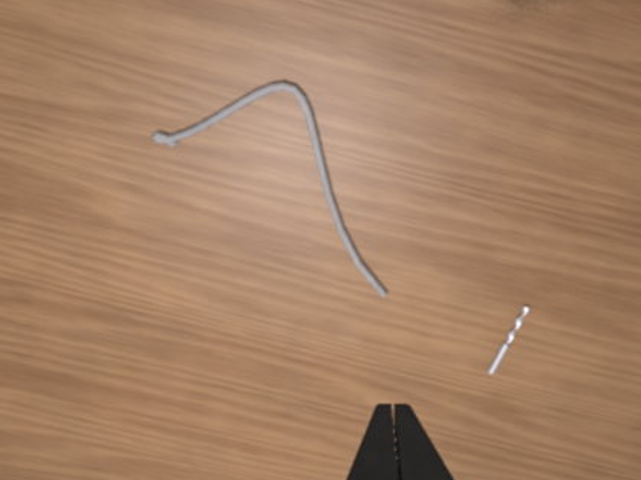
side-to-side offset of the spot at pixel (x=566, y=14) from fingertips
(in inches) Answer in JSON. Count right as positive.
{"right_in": 5.2}
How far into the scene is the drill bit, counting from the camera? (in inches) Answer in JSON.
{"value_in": 17.8}
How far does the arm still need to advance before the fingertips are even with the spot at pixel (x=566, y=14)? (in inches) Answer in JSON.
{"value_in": 11.2}
